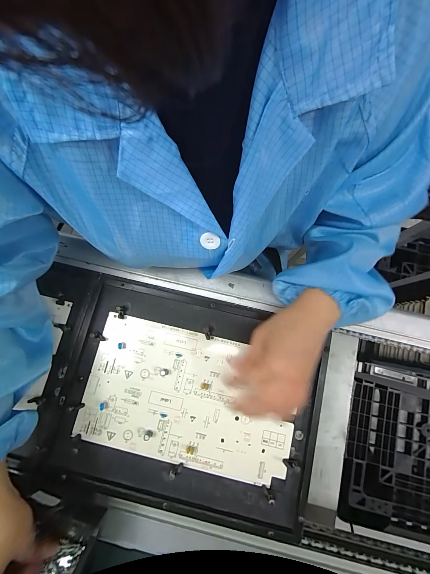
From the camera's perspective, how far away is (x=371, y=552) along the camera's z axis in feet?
1.04

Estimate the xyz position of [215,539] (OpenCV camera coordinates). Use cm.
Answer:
(0.0, 31.2, 30.9)

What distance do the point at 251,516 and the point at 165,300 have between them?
300 mm

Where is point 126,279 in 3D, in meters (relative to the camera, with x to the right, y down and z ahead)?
(-0.135, -0.011, 0.380)

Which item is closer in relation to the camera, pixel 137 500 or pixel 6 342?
pixel 6 342

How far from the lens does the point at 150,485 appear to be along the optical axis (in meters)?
0.33

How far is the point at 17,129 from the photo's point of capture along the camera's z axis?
7.24 inches

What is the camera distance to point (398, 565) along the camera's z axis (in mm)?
311

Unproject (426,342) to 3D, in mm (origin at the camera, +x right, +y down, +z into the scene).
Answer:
(305, 80, 361)

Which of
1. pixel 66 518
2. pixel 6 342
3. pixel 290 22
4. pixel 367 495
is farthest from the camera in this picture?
pixel 367 495

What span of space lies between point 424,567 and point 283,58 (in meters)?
0.57

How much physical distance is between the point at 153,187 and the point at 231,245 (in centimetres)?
8.8

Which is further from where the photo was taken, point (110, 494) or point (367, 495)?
point (367, 495)

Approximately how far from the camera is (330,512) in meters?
0.41

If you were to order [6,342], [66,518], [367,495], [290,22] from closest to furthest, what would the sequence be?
[290,22]
[6,342]
[66,518]
[367,495]

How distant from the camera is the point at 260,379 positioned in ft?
0.91

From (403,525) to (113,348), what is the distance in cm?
108.1

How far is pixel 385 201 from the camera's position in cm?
29.0

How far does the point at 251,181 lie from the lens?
0.668 ft

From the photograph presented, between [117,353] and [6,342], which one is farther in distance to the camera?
[117,353]

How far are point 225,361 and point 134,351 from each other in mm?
132

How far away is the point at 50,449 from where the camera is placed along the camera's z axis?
0.33m

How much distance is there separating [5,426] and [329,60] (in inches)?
15.90
